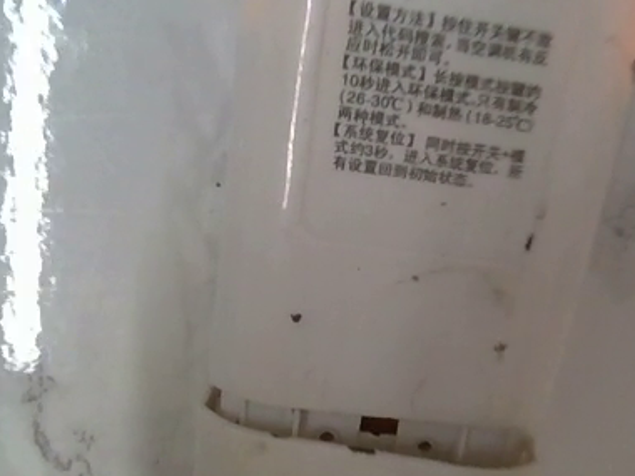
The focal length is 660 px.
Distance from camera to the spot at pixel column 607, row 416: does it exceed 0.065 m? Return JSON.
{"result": true}
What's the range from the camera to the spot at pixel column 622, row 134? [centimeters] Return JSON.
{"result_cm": 10}
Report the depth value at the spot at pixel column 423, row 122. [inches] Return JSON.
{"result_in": 3}
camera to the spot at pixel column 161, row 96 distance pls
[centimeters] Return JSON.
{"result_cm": 10}
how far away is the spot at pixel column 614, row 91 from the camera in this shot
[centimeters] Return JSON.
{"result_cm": 8}
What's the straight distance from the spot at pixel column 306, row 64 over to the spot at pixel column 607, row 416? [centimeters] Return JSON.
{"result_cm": 8}
